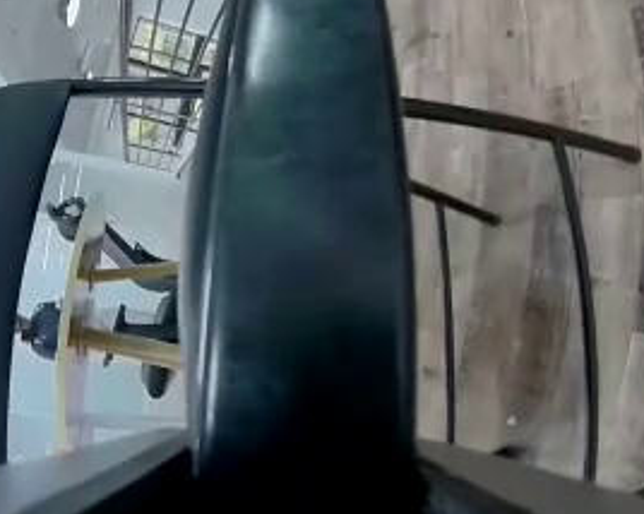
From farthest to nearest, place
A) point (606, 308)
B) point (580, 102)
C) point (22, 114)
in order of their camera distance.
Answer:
point (580, 102) → point (606, 308) → point (22, 114)

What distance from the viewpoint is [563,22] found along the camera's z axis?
0.561 metres

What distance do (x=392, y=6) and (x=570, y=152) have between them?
0.839 meters

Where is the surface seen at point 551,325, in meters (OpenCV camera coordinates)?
(0.382, 0.113, 0.554)

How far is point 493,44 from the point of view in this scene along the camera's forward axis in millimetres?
706

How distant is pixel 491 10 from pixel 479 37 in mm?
71

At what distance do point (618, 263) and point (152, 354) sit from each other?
825mm

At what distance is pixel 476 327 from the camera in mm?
681

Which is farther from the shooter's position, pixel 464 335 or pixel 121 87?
pixel 464 335

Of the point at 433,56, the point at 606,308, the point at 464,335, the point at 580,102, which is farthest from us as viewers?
the point at 433,56

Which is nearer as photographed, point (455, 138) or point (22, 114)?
point (22, 114)

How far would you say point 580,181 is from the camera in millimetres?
539

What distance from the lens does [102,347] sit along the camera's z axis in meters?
0.630

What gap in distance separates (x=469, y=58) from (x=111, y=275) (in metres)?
1.009

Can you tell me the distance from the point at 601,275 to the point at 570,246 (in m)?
0.071

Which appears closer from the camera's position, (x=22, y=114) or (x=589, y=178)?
(x=22, y=114)

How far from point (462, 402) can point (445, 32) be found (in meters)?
0.884

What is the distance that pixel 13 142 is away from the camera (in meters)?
0.267

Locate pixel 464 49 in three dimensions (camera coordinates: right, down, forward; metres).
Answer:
(0.352, -0.496, 0.781)

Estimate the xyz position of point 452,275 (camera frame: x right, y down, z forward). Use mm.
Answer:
(276, 38, 750)

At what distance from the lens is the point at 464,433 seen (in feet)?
2.165

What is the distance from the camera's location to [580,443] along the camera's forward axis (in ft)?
1.545

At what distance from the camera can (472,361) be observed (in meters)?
0.679
